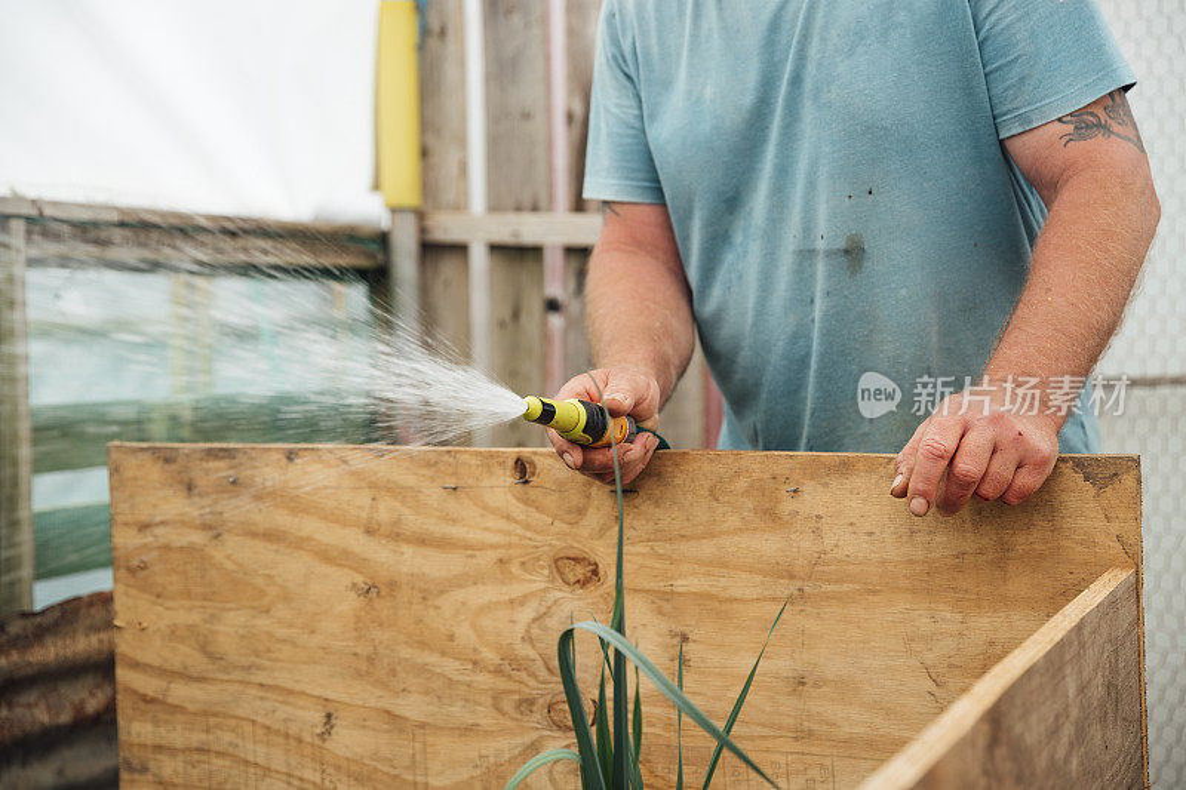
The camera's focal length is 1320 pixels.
**how big is the wooden planter box lengthwise
A: 1.18m B: 11.16m C: 2.50m D: 5.28m**
A

